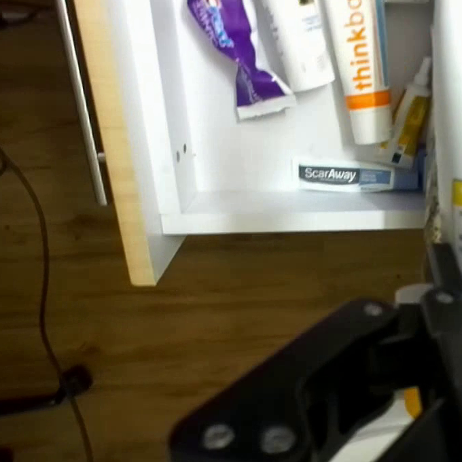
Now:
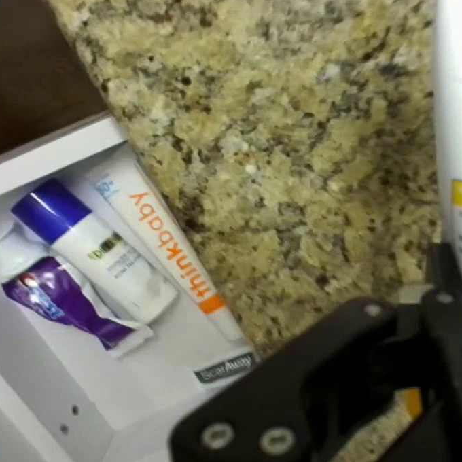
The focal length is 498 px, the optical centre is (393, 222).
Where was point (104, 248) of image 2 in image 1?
[300, 0]
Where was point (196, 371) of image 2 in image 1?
[301, 165]
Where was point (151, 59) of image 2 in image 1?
out of view
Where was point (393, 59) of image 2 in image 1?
out of view
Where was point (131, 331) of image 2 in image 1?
[278, 94]
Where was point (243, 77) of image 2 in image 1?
out of view
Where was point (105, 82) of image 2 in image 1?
out of view
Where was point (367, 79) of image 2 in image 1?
out of view
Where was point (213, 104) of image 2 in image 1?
out of view
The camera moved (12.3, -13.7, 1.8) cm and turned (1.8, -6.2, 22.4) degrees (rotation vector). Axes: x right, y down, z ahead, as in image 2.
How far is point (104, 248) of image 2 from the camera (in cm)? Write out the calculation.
In image 1: (300, 0)
Lens distortion: small
Without the rotation = (300, 0) rotated by (-1.8, 6.2, -22.4) degrees = (283, 63)
Parallax in y = 63 − 248 = -185 px
Pixels from centre = 63 − 222 = -159 px
Depth = (focal length × move down − pixels from centre × move ahead) ÷ parallax = (498 × (-13.7) − (-159) × 1.8) ÷ (-185) = (-6822.6 − (-286.2)) ÷ (-185) = -6536.4 ÷ (-185) = 35.3 cm
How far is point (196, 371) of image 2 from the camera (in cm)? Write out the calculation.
In image 1: (301, 165)
Lens distortion: small
Without the rotation = (301, 165) rotated by (-1.8, 6.2, -22.4) degrees = (343, 210)
Parallax in y = 210 − 371 = -161 px
Pixels from centre = 210 − 222 = -12 px
Depth = (focal length × move down − pixels from centre × move ahead) ÷ parallax = (498 × (-13.7) − (-12) × 1.8) ÷ (-161) = (-6822.6 − (-21.6)) ÷ (-161) = -6801 ÷ (-161) = 42.2 cm
